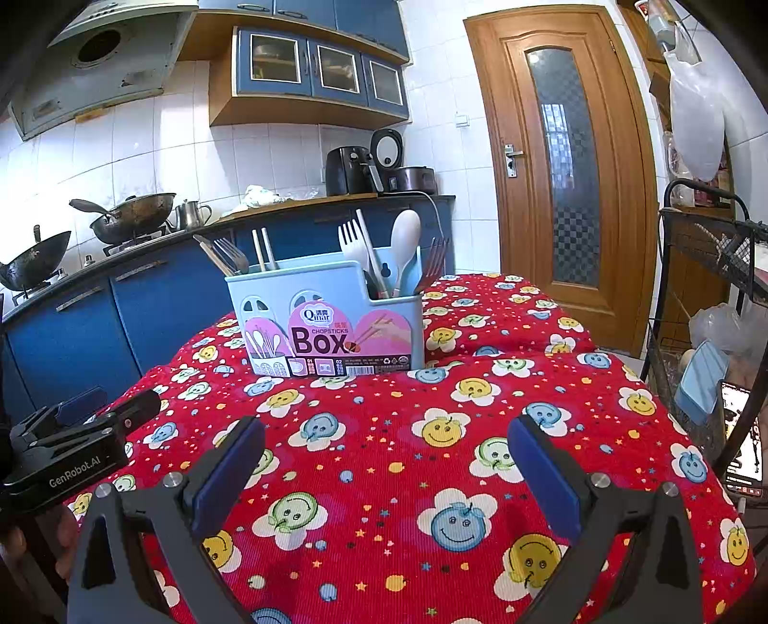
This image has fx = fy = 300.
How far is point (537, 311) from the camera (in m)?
0.355
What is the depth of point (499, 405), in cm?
20.0
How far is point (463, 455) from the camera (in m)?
0.163
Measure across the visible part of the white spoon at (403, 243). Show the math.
Physical size ≈ 8.0 cm
Edge pixels: (395, 287), (410, 209)
Size in pixels = √((410 - 395)² + (287 - 209)²) = 79 px
